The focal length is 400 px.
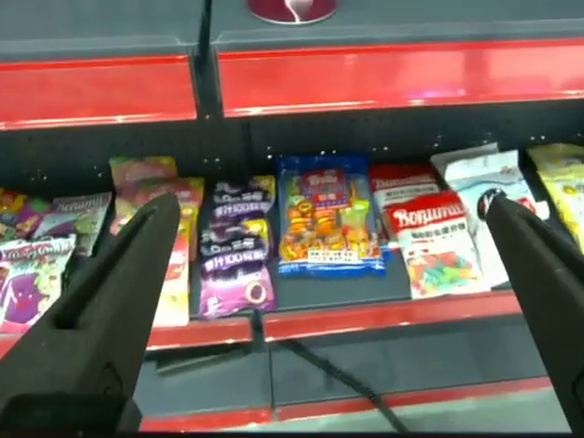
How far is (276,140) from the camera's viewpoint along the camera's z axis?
2.253 ft

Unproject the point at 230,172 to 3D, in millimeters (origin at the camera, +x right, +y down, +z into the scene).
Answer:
(-110, -84, 724)

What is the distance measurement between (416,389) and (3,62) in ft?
2.97

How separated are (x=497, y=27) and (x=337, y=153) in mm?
468

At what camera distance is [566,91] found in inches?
10.64

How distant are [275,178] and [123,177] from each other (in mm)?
266

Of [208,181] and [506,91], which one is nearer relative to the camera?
[506,91]

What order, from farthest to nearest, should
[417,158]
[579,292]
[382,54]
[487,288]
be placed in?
[417,158] → [487,288] → [382,54] → [579,292]

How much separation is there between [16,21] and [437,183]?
1.963ft

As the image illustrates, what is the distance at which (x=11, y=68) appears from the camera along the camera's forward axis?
0.24 metres

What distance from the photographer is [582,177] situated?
692 millimetres

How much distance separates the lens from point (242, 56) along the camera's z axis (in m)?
0.24

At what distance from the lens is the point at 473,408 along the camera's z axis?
927mm

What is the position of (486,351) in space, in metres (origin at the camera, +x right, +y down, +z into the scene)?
(0.462, 0.315, 0.919)

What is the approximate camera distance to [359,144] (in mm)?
713

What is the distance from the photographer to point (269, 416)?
843 mm

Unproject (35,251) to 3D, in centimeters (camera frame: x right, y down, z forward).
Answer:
(-37.9, 4.8, 59.5)

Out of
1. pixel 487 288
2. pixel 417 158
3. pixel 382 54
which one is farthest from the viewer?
pixel 417 158

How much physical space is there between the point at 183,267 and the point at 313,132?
312 millimetres

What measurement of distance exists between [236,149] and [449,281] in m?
0.41

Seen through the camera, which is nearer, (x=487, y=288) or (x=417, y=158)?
(x=487, y=288)

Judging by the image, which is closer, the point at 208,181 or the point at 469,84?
the point at 469,84

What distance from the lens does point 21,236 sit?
2.113ft
